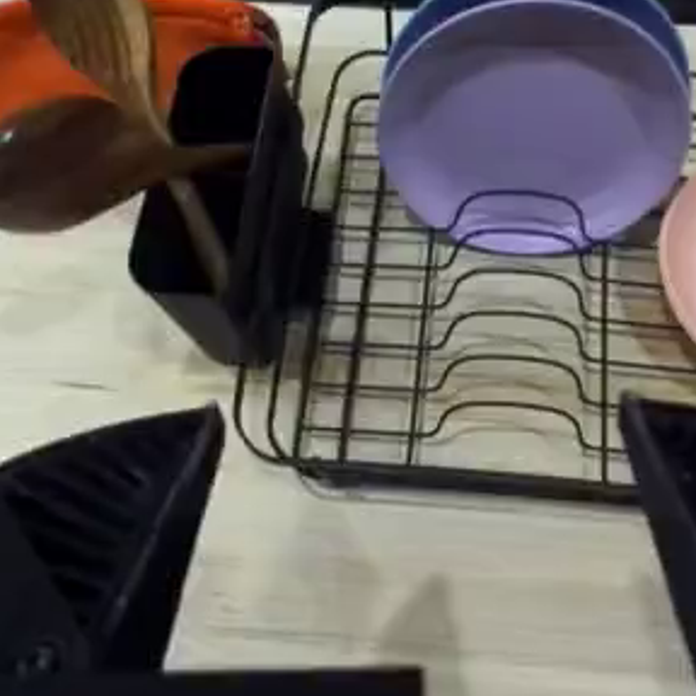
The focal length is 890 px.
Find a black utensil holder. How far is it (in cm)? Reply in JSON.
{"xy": [235, 107], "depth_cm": 51.3}
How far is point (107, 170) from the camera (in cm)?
36.8
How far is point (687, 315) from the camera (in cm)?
49.4
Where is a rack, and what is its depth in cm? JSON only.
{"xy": [455, 370], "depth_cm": 53.2}
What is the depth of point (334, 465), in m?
0.48
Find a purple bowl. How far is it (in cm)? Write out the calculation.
Position in the image: (535, 119)
Endpoints: (380, 125), (689, 125)
Size in pixels = 689 - 380 = 309 px
Actual size ~ 17.1 cm
Distance from the camera = focal length * actual size / size in pixels = 890 * 17.1 / 309 = 49.3 cm
